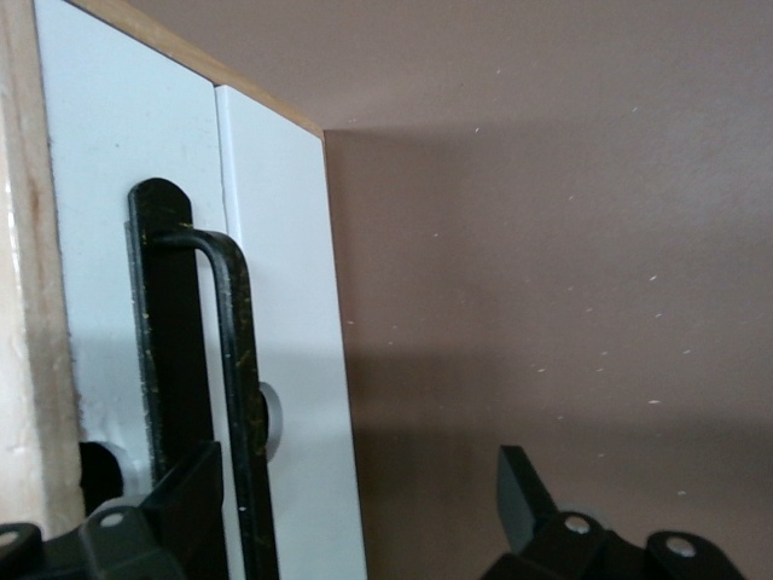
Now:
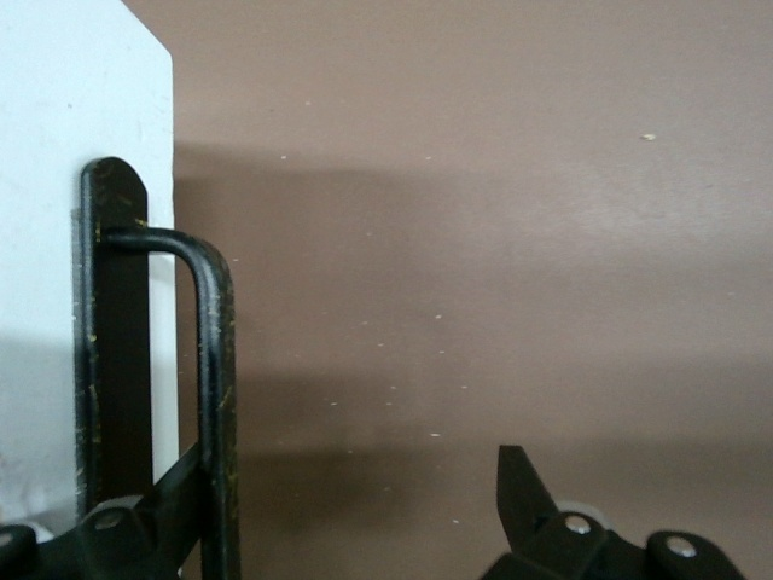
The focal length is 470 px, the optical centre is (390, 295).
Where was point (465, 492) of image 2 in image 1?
[693, 463]
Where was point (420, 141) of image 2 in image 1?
[625, 93]
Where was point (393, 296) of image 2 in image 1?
[601, 260]
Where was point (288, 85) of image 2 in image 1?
[476, 56]
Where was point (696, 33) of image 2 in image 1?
out of view
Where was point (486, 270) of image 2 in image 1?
[710, 224]
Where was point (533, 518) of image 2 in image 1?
on the gripper
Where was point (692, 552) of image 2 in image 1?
on the gripper
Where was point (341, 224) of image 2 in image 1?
[540, 190]
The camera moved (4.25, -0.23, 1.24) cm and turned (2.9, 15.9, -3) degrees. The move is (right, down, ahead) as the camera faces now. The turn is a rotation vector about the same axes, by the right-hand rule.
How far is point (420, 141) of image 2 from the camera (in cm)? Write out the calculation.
Same point in image 1: (625, 93)
Lens distortion: small
Without the rotation = (625, 93) rotated by (-2.9, -15.9, 3) degrees = (484, 146)
Disparity in x = 484 − 420 = 64 px
Pixels from centre = 484 − 390 = 94 px
Depth = (focal length × move right − pixels from centre × move ahead) / disparity = (470 × 4.25 − 94 × 1.24) / 64 = (1997.5 − 116.56) / 64 = 1880.94 / 64 = 29.4 cm
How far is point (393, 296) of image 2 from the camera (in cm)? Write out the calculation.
Same point in image 1: (601, 260)
Lens distortion: small
Without the rotation = (601, 260) rotated by (-2.9, -15.9, 3) degrees = (459, 293)
Disparity in x = 459 − 393 = 66 px
Pixels from centre = 459 − 390 = 69 px
Depth = (focal length × move right − pixels from centre × move ahead) / disparity = (470 × 4.25 − 69 × 1.24) / 66 = (1997.5 − 85.56) / 66 = 1911.94 / 66 = 29.0 cm
